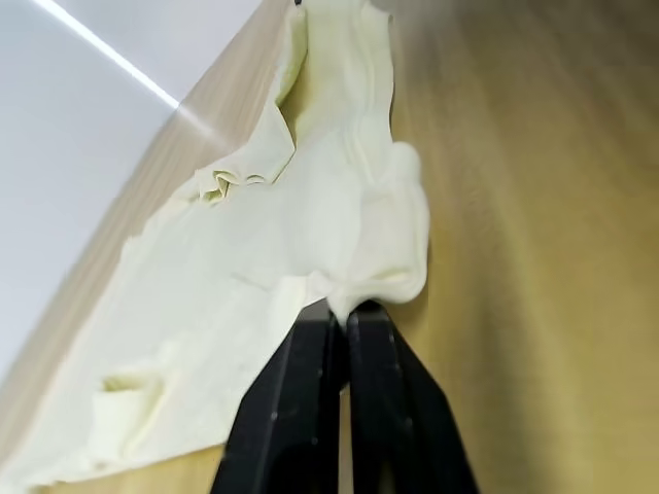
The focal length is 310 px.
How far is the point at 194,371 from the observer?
191 mm

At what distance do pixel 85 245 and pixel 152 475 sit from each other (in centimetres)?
64.0

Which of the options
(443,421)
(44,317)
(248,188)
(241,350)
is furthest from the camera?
(44,317)

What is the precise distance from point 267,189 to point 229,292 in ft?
0.302

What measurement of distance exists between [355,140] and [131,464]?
23.5cm

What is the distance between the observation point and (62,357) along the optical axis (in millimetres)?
361

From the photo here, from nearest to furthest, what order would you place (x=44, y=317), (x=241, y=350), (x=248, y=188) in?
(x=241, y=350) → (x=248, y=188) → (x=44, y=317)

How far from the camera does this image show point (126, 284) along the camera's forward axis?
0.344 m

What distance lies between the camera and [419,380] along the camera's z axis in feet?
0.205

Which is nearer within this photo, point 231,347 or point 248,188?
point 231,347

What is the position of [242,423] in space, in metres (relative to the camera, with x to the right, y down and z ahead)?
(-0.018, 0.030, 0.059)

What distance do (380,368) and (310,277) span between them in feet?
0.326

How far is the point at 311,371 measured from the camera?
0.064 metres

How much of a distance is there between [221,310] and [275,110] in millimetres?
172

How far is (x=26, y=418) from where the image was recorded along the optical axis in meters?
0.331

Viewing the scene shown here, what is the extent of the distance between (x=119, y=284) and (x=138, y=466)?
0.240 metres

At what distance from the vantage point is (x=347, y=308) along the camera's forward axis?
8.2cm

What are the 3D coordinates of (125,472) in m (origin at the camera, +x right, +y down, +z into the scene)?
(-0.128, 0.126, 0.188)

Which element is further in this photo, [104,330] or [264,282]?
[104,330]

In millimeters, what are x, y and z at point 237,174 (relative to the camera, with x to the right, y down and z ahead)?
(-88, -81, 276)

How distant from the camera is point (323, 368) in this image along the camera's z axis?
0.065 m

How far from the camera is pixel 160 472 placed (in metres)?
0.172

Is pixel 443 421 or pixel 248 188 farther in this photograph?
pixel 248 188
